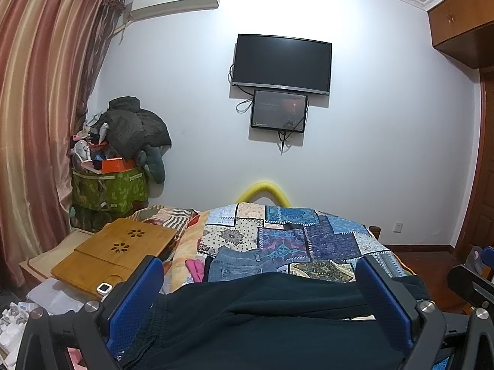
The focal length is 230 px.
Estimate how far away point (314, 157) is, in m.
1.74
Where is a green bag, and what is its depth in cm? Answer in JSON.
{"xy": [109, 189], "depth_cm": 139.4}
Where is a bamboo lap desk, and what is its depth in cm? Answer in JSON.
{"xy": [116, 254], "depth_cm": 70.8}
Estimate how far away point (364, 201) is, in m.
1.81
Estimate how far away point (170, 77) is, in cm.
162.5
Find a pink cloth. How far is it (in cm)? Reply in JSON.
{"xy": [194, 269], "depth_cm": 67.7}
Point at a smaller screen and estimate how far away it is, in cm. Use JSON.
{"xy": [279, 110], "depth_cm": 159.0}
